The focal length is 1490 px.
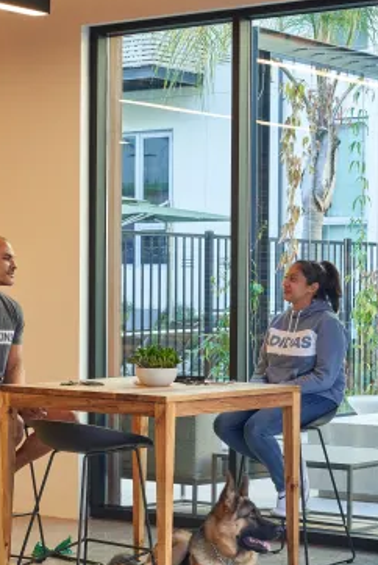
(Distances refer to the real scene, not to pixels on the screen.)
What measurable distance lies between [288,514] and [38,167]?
309 cm

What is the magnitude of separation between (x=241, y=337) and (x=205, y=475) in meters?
0.80

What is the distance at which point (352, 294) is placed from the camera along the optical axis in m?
7.90

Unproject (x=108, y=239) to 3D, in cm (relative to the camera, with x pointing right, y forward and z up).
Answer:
(-48, 891, 26)

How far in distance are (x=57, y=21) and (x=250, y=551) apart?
3.98 meters

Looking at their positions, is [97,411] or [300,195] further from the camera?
[300,195]

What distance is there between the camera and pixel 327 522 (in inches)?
314

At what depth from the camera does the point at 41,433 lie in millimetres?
6449

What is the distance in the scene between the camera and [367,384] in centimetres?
787

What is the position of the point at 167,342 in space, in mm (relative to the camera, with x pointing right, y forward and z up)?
(-122, 8697, -349)

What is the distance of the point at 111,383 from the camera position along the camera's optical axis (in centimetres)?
694

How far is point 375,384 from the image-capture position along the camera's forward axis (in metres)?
7.85

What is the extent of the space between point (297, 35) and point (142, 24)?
106 centimetres

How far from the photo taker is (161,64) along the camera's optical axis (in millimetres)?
8705

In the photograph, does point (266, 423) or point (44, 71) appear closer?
point (266, 423)

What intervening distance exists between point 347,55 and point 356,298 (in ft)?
4.30

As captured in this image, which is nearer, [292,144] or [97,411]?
[97,411]

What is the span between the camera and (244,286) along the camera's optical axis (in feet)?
27.2

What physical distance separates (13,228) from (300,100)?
6.86ft

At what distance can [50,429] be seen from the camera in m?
6.38

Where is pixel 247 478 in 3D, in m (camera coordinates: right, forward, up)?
(0.29, 7.50, -0.98)
